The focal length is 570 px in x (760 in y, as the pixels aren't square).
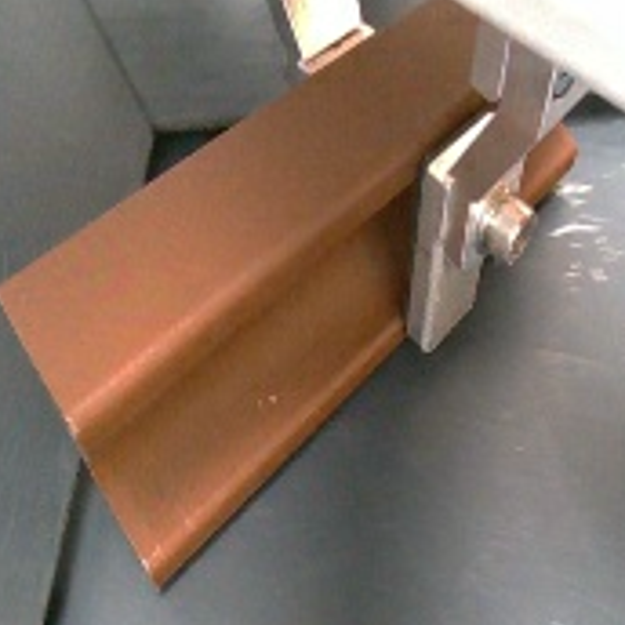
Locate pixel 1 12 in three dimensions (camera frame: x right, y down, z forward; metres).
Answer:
(-0.085, -0.061, 0.166)

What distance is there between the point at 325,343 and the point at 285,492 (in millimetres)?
28

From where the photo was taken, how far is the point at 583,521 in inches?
4.62

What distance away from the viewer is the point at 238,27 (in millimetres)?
195

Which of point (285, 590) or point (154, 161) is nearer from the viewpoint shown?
point (285, 590)

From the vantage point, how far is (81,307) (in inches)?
4.19

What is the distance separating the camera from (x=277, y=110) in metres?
0.133

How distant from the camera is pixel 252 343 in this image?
124 mm

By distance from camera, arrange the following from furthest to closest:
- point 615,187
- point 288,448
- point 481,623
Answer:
point 615,187 → point 288,448 → point 481,623

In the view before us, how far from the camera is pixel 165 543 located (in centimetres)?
11.8

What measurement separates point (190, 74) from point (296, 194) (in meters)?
0.095

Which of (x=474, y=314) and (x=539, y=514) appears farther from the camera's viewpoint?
(x=474, y=314)

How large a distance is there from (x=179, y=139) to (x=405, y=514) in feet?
0.420

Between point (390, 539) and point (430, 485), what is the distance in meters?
0.014

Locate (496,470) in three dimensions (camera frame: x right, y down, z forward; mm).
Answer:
(42, 27, 126)

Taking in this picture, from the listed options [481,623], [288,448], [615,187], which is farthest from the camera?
[615,187]

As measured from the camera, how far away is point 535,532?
0.384 feet

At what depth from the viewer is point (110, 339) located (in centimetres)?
10.2

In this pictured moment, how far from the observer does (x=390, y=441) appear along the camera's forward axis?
0.133m

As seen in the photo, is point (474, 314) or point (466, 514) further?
point (474, 314)

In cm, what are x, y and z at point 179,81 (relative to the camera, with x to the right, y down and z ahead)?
(-4.3, -5.7, 19.6)

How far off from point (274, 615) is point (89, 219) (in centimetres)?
9.5
